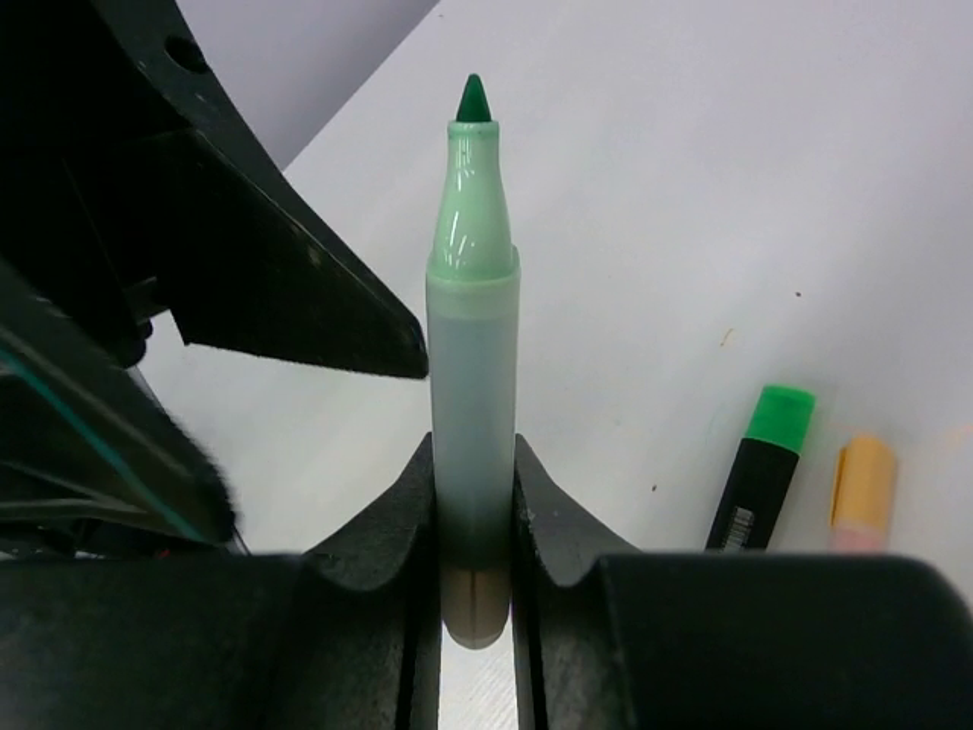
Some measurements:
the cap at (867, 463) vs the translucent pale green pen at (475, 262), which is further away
the cap

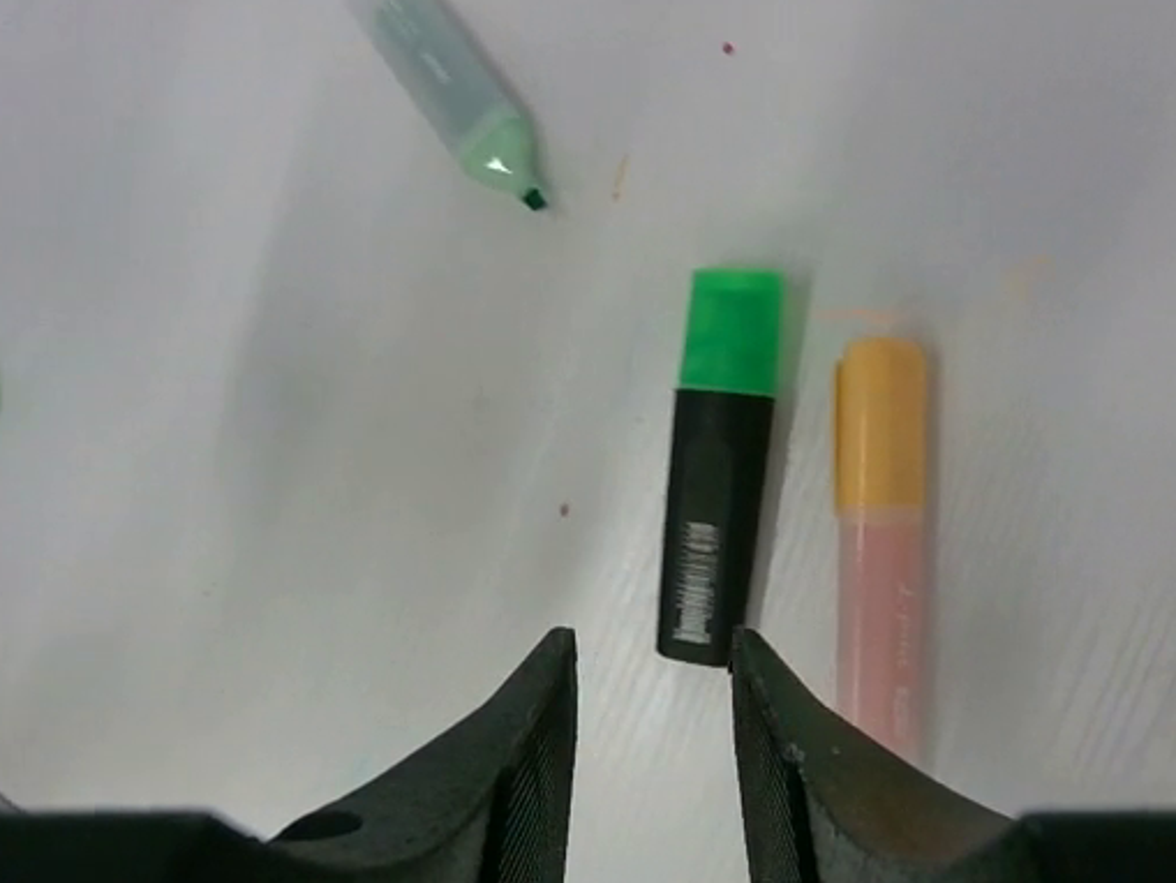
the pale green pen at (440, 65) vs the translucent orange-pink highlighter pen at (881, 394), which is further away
the pale green pen

